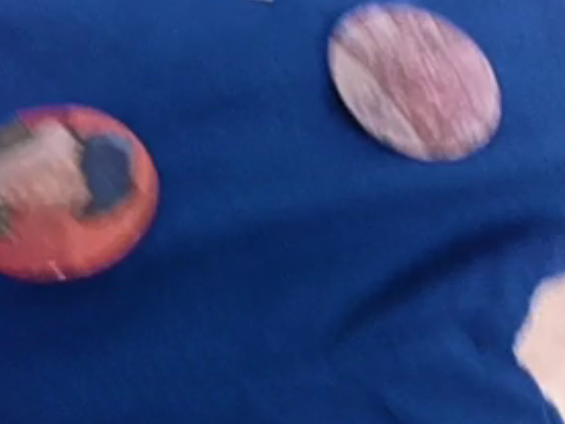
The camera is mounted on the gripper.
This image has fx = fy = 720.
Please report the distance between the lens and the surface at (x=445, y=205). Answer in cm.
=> 18.0 cm
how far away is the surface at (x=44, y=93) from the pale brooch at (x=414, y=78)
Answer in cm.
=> 9.4 cm
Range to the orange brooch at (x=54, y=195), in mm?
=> 156 mm
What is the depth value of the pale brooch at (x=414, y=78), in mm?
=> 188 mm
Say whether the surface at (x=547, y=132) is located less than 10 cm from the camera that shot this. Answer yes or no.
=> no
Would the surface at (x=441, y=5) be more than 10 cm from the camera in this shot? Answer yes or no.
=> yes
